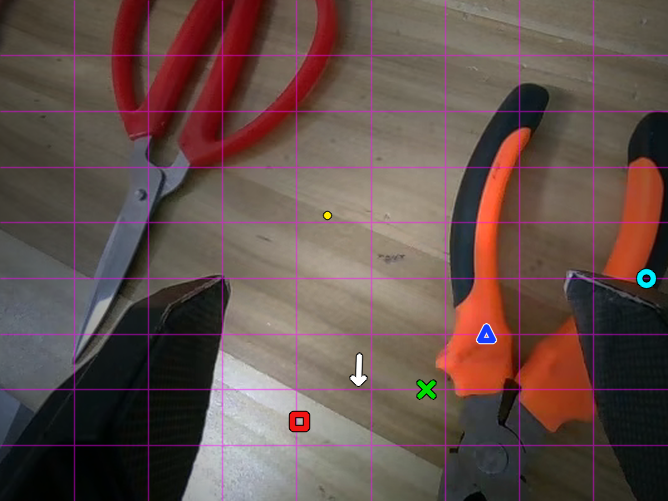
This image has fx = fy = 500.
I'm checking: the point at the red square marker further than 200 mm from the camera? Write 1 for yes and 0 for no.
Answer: 0
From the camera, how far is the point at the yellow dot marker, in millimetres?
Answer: about 173 mm
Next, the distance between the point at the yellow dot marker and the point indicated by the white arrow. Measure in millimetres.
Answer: about 58 mm
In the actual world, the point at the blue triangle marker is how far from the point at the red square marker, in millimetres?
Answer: about 70 mm
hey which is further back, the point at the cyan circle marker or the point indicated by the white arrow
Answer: the point indicated by the white arrow
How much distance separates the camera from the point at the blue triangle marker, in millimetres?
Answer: about 136 mm
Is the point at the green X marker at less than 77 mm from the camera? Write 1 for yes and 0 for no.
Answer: 0
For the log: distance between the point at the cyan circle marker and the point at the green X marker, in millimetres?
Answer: about 70 mm
